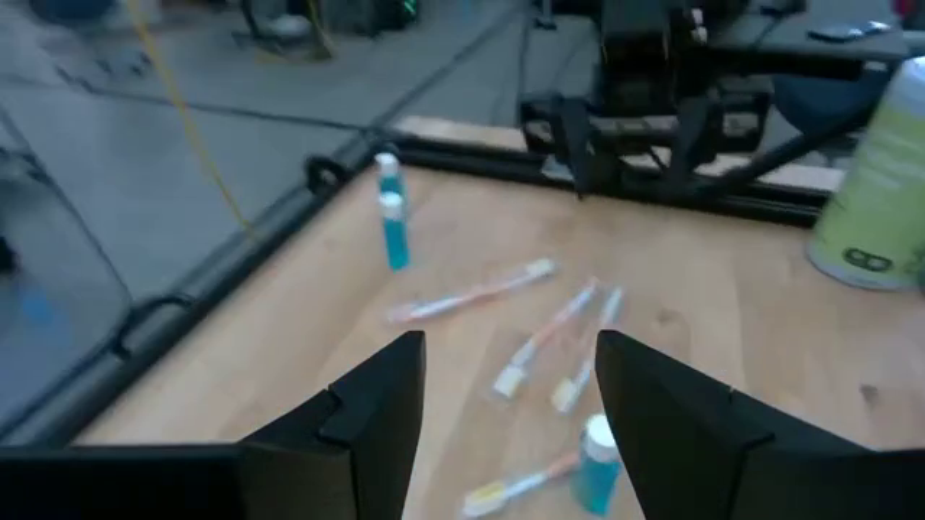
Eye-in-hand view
Question: how far in front of the tool tip is the toothbrush at <570, 389>, along the approach
No need to be exact. Say it as you would aloud.
Answer: twenty-six centimetres

Question: lateral delta fingertips to the toothbrush at <570, 389>
No need to be exact. Say it as you would aloud.
Answer: eight centimetres to the right

Question: Which way, up or down in the wrist camera picture, should the jaws move so they point straight at the toothbrush at <570, 389>?
Answer: down

